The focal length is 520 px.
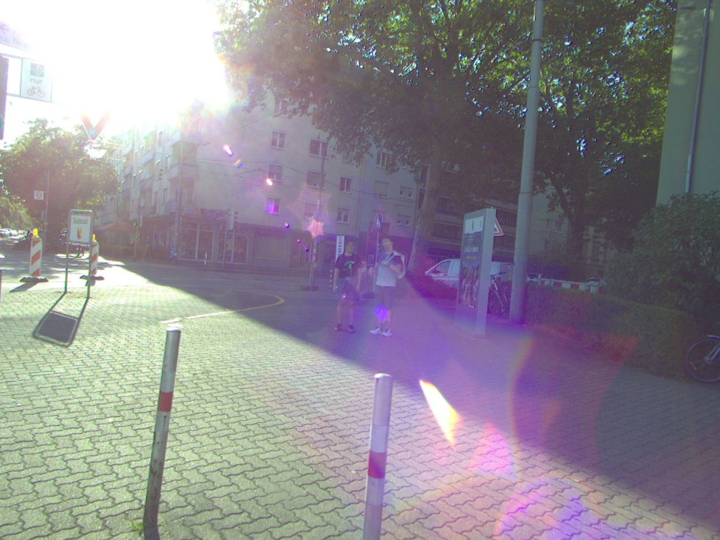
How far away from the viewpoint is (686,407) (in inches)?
248

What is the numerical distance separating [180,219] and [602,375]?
3502cm

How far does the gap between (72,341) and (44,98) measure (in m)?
3.00

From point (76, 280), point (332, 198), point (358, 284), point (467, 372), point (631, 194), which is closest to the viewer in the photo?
point (467, 372)

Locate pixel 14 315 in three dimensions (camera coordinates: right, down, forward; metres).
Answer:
(-5.56, 0.71, 8.04)

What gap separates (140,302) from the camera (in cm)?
1120

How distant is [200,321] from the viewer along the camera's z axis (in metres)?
9.19

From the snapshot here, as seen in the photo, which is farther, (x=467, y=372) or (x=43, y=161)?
(x=43, y=161)

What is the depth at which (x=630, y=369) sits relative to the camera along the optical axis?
8495mm

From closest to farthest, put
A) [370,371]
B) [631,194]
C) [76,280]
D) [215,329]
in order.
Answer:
[370,371]
[215,329]
[76,280]
[631,194]

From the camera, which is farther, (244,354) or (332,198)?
(332,198)

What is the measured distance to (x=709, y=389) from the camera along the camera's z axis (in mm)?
7519

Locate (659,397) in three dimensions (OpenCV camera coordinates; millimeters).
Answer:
(3624, 1499, 6592)

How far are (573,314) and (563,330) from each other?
1.90 ft

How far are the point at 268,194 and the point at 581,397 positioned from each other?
40382mm

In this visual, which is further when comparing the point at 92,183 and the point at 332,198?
the point at 332,198

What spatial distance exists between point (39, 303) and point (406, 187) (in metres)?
46.1

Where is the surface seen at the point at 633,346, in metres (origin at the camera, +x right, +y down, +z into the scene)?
(4.28, 1.16, 8.52)

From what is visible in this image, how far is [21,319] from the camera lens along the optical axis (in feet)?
25.5

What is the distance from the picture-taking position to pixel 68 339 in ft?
22.3

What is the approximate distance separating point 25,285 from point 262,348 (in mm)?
9818

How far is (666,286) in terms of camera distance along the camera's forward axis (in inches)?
365

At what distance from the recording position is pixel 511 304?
516 inches
